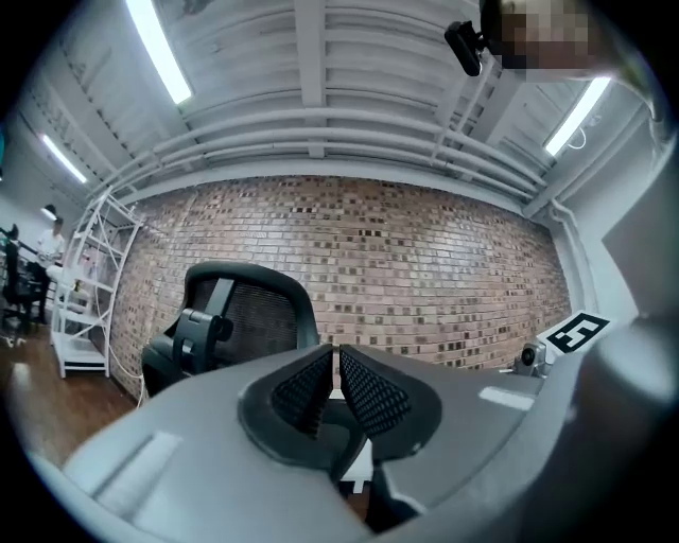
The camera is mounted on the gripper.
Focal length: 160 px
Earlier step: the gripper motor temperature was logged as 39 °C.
ok so the surface at [418, 207] and the chair at [239, 319], which one is further away from the camera in this shot

The surface at [418, 207].

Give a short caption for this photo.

Fisheye gripper view of a workshop room

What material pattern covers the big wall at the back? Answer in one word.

Brick

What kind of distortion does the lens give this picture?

Curved, fisheye distortion

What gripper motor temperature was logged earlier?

The gripper motor temperature was logged as 39 °C.

